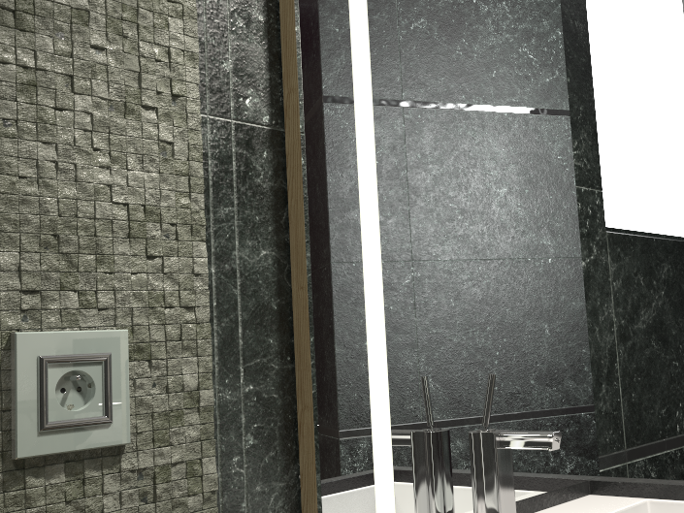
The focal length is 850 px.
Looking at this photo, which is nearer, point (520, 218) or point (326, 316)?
point (326, 316)

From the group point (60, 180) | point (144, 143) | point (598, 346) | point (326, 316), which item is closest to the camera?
point (60, 180)

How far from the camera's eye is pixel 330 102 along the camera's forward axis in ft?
4.00

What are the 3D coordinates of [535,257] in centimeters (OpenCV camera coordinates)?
(35, 0, 151)

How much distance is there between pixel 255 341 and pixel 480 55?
670 millimetres

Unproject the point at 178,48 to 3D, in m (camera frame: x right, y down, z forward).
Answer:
(-0.20, -0.26, 1.12)

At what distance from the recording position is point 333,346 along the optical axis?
3.83ft

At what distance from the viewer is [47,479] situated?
3.11ft

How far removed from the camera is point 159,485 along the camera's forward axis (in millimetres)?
1024

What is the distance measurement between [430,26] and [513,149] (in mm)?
272

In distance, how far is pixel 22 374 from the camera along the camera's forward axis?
93 centimetres

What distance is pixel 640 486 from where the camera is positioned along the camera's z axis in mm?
1451

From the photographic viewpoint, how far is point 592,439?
5.11 ft

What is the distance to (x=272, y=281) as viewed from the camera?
46.1 inches

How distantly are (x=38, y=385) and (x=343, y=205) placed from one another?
46 centimetres

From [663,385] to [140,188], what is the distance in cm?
131

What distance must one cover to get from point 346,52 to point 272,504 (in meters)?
0.64

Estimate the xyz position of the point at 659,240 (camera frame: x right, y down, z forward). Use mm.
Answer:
(751, -39, 1931)

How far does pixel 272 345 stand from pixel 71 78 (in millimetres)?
409

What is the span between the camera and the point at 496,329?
141cm

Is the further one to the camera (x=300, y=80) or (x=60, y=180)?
(x=300, y=80)

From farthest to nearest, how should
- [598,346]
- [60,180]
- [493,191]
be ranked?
[598,346] → [493,191] → [60,180]

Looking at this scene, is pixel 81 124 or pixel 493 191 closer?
pixel 81 124
